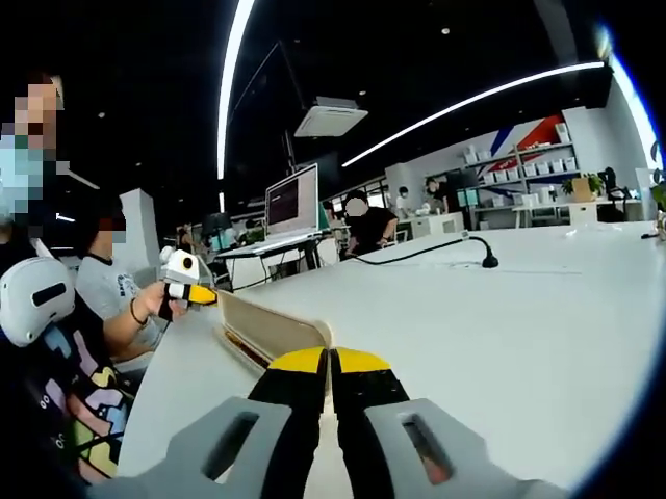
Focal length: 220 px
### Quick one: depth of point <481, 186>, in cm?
That's 381.3 cm.

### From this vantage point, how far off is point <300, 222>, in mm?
768 mm from the camera.

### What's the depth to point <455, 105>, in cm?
It's roughly 263.1 cm from the lens.

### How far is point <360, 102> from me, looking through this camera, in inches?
It's roughly 116.1 in from the lens.

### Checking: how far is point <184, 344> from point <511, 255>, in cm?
I get 67.5 cm.

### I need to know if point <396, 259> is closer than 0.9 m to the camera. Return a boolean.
True

